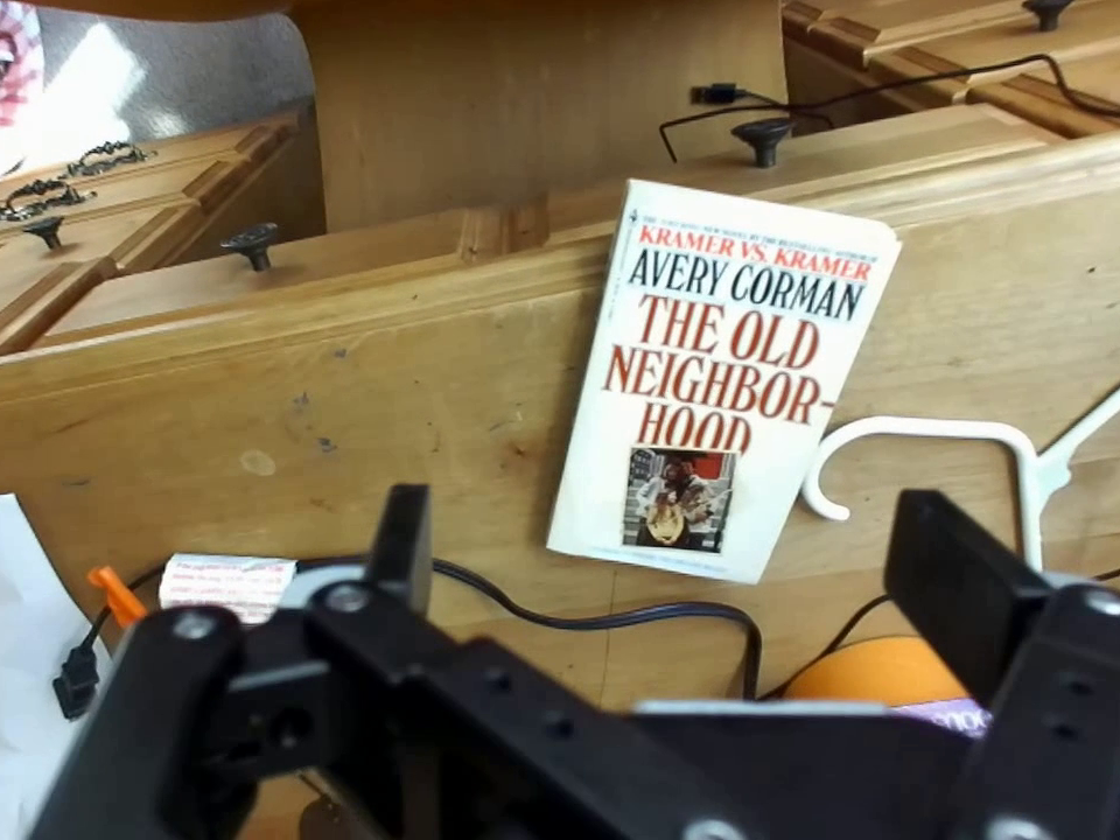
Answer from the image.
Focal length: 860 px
<question>Would a ruler show the book as wider than 180 mm? Answer yes or no.</question>
<answer>No</answer>
<question>Compute the depth of the book in camera coordinates.</question>
<answer>360 mm</answer>
